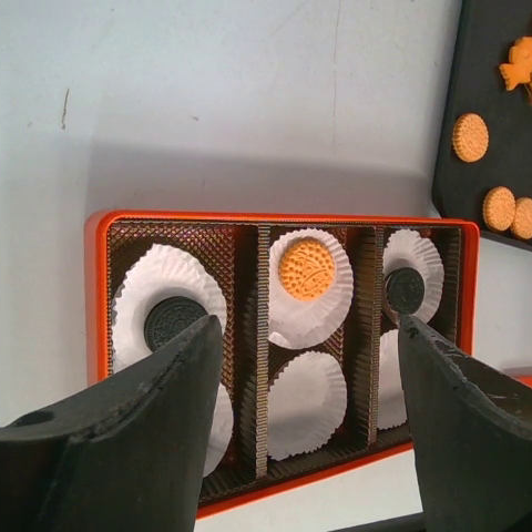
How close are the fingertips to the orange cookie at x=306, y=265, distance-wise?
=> About 24 cm
